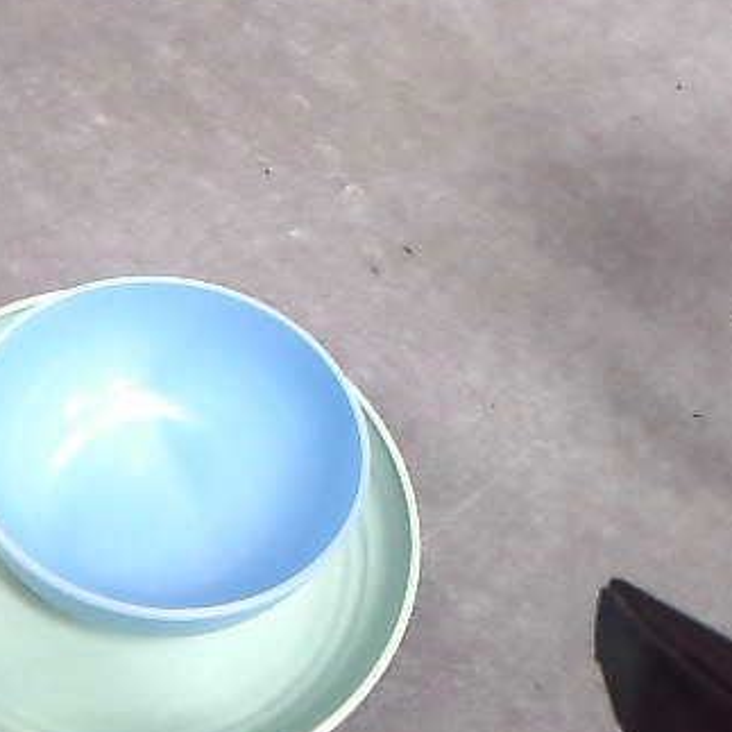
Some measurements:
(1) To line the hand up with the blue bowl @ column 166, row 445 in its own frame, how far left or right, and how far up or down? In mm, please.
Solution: left: 22 mm, down: 95 mm
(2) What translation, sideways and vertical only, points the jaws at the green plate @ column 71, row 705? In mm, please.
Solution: left: 47 mm, down: 139 mm
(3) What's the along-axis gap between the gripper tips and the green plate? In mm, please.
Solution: 158 mm
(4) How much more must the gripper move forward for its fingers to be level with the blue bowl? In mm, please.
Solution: 256 mm
